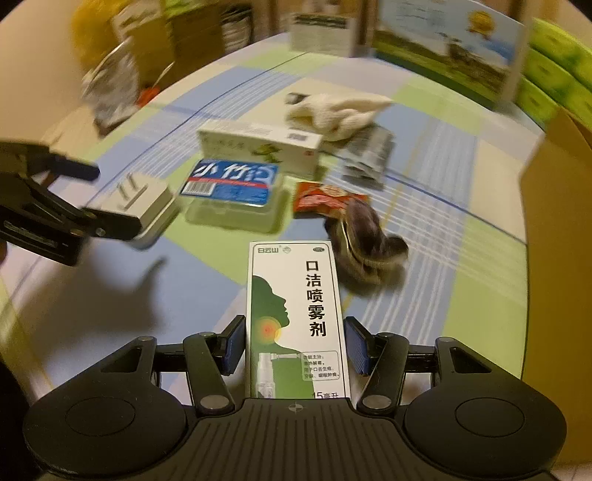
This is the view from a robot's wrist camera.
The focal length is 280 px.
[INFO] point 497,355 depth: 16.3 cm
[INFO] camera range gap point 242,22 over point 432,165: 78.7 cm
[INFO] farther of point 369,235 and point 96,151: point 96,151
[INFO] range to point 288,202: 24.1 cm
